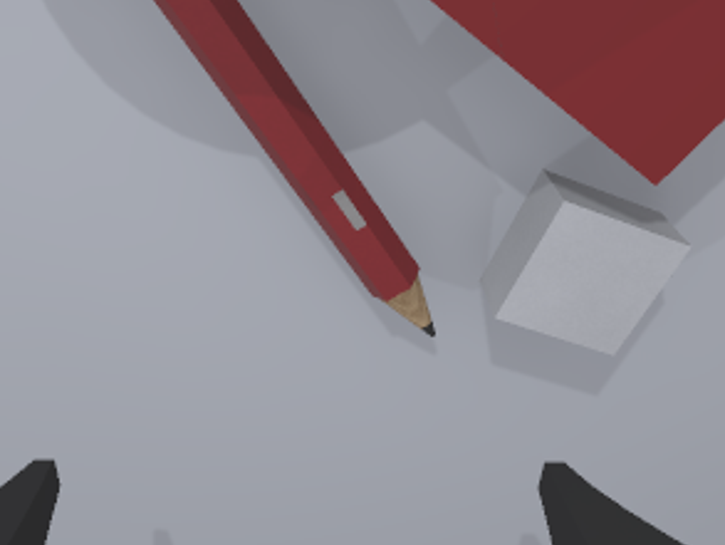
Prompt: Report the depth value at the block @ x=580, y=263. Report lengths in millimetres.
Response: I'd say 148 mm.

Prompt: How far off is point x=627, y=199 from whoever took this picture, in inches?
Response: Its depth is about 6.2 in.

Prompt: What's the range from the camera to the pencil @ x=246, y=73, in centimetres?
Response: Around 12.9 cm.

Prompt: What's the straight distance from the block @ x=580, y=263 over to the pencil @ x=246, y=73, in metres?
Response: The distance is about 0.068 m.

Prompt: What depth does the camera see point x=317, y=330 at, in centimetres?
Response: 16.7 cm.

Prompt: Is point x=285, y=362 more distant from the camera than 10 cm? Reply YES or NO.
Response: YES

